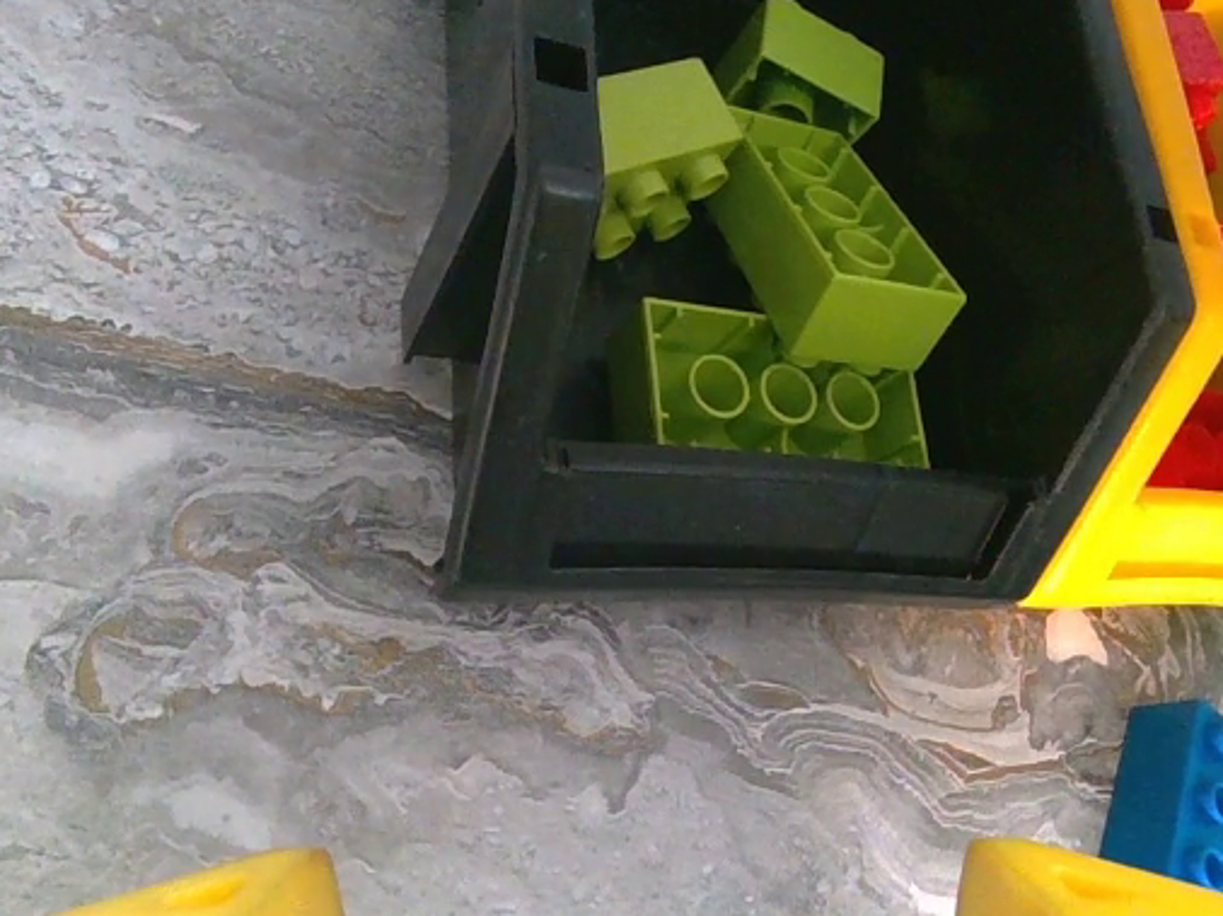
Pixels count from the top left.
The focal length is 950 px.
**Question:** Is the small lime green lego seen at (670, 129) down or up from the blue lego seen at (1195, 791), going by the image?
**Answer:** up

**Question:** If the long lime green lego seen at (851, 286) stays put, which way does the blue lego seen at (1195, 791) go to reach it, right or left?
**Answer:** left

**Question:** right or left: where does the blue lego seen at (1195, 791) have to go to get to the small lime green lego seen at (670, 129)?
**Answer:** left

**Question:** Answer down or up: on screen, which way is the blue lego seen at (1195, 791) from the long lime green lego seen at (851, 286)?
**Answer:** down

